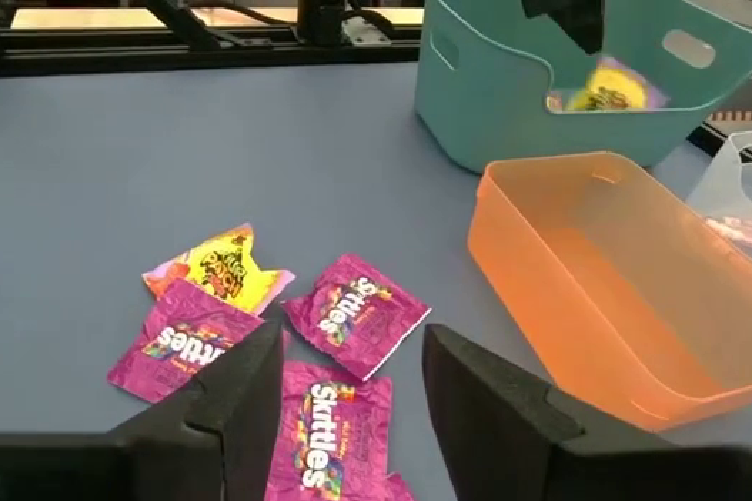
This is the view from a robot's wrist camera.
- Can you tell how far the pink packet at pixel (346, 314) is from the camera? A rough figure will do.
- 0.29 m.
- Is the pink packet at pixel (346, 314) small enough across to fit a 0.03 m opening? (Y/N)
- N.
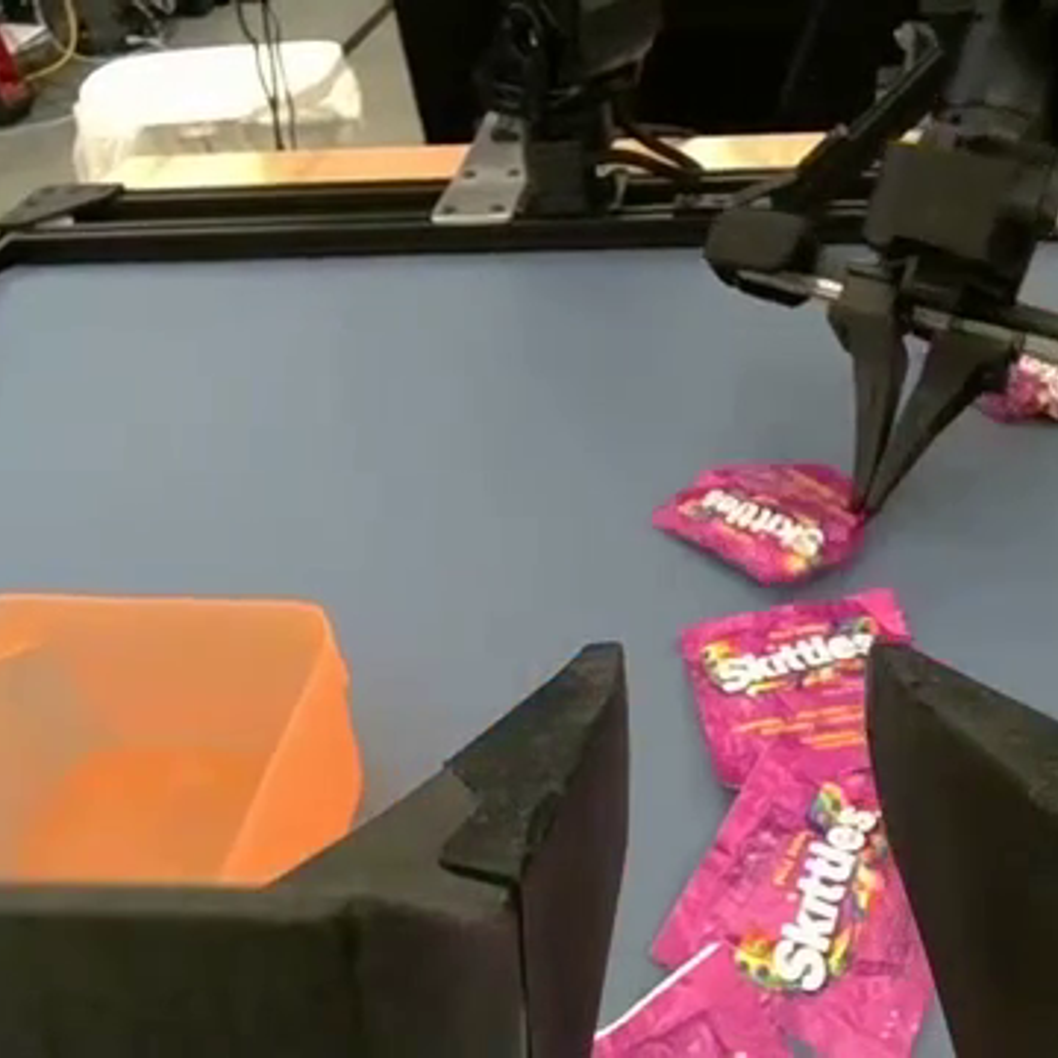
- Can you tell how far the packet at pixel (759, 521) is from the camera? A rough figure will do.
- 0.39 m.
- Is the packet at pixel (759, 521) small enough across to fit a 0.04 m opening? (Y/N)
- N.
